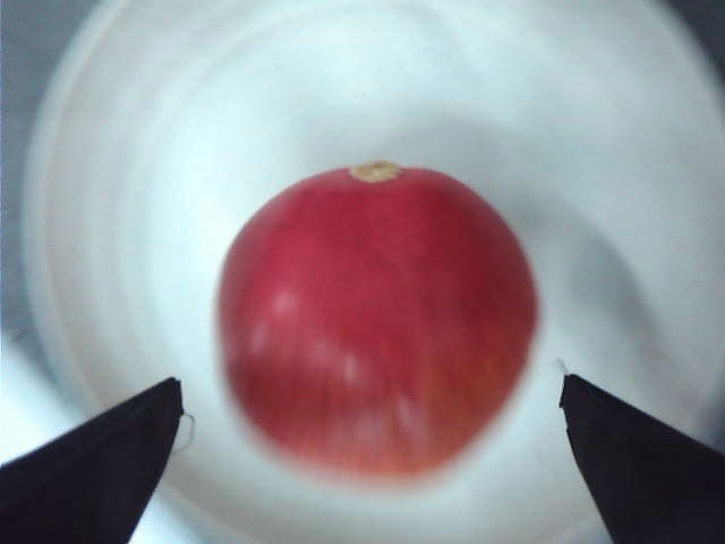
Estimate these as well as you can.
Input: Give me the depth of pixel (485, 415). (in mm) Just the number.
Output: 109
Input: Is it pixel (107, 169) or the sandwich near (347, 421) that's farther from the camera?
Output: Can't see any sandwich.
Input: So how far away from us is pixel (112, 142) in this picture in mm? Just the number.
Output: 153
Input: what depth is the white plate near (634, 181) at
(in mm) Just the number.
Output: 145
